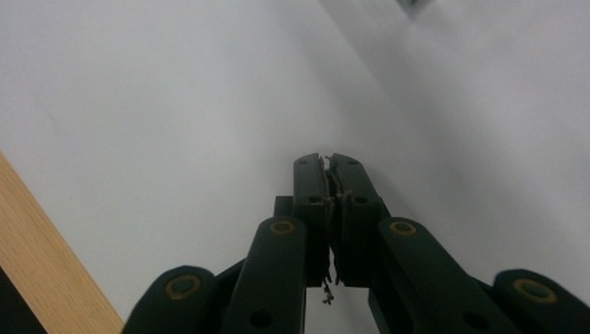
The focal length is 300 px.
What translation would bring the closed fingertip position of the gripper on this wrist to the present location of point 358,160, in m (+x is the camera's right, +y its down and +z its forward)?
(0.017, -0.009, 0.011)

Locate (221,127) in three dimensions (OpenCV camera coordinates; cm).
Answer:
(-3.0, -1.6, 12.4)

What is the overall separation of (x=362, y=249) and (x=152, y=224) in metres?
0.09

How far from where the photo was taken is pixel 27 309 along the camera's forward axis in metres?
0.14

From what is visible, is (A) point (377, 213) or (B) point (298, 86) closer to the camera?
(A) point (377, 213)

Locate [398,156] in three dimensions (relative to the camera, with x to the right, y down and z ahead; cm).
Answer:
(4.2, -0.4, 12.3)

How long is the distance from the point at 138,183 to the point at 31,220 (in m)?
0.07

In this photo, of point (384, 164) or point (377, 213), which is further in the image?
point (384, 164)

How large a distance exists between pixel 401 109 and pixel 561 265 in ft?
0.30

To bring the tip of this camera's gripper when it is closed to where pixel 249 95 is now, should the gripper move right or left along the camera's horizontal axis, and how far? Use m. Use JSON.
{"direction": "left", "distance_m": 0.027}

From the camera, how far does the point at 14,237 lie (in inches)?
5.63

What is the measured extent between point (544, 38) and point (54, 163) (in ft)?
0.68

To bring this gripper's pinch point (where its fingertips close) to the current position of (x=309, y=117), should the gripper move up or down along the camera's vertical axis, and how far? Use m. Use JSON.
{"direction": "up", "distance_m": 0.027}

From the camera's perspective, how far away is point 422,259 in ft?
0.20

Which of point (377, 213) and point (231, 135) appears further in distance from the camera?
point (231, 135)

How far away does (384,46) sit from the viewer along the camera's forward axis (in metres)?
0.12

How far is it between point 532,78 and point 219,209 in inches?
5.42

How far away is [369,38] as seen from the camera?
4.82 inches

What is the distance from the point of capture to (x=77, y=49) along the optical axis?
0.410 ft

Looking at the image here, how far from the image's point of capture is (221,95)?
0.12 metres

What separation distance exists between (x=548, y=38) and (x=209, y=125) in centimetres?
14.2

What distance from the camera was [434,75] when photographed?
0.12 meters

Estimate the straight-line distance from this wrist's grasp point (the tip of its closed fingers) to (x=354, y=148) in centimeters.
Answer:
2.4

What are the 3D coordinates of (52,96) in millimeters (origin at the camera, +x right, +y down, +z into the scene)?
(-101, -29, 125)

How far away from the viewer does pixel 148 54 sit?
0.409 ft
